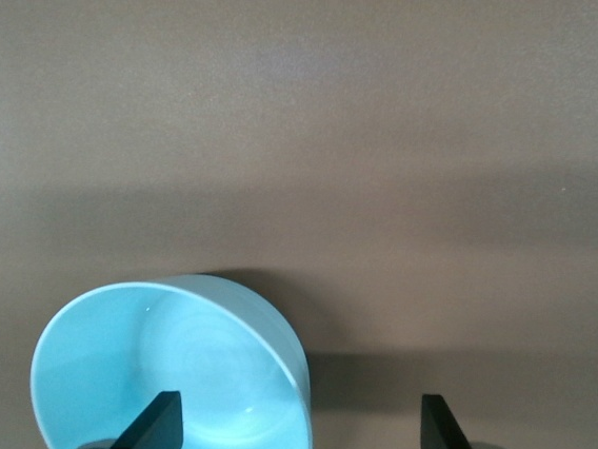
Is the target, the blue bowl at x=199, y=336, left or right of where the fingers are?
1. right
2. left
2
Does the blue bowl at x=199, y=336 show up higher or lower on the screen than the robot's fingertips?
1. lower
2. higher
2
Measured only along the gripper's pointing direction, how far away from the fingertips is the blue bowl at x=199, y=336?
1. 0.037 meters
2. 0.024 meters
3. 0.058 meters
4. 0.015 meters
1
